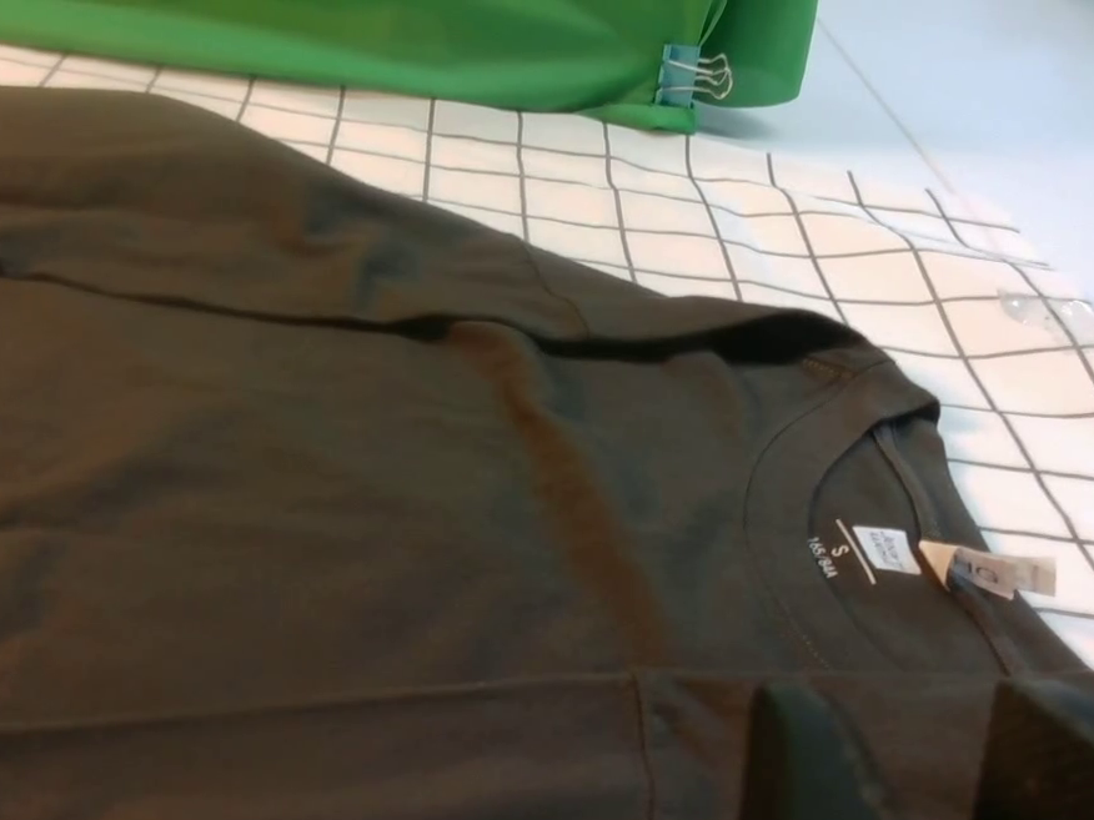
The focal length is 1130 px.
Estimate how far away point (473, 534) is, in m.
0.344
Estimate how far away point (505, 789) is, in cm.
27.3
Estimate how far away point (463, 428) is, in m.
0.388
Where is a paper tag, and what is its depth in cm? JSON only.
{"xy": [1000, 572], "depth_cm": 36.7}
